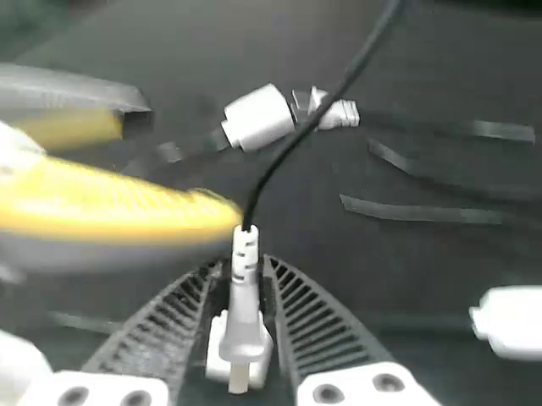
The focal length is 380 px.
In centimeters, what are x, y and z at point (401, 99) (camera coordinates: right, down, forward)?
(10.5, -7.6, 29.8)

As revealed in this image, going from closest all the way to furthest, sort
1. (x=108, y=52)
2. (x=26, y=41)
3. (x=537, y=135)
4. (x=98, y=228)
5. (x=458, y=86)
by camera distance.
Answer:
(x=98, y=228), (x=537, y=135), (x=458, y=86), (x=108, y=52), (x=26, y=41)

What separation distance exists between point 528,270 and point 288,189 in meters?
0.149

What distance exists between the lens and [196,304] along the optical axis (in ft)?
0.324

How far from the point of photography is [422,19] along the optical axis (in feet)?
1.136

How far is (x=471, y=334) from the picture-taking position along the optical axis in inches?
7.85

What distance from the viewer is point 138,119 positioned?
18.5 centimetres

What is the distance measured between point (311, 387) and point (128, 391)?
34 millimetres

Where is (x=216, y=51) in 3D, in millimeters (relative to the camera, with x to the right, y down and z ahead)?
(-49, -145, 381)

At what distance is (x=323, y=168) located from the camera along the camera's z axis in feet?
0.905

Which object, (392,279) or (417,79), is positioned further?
(417,79)

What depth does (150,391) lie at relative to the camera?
0.071 meters

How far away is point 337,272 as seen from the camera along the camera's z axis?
0.231 metres

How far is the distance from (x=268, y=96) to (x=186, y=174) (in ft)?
0.313

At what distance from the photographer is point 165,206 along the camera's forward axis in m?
0.105

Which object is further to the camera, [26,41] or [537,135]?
[26,41]

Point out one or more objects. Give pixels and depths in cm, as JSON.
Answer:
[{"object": "white oblong outlet socket", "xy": [259, 118], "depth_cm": 30.8}, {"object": "small white two-prong plug", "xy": [240, 334], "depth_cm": 12.3}]

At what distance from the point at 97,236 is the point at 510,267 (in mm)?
214
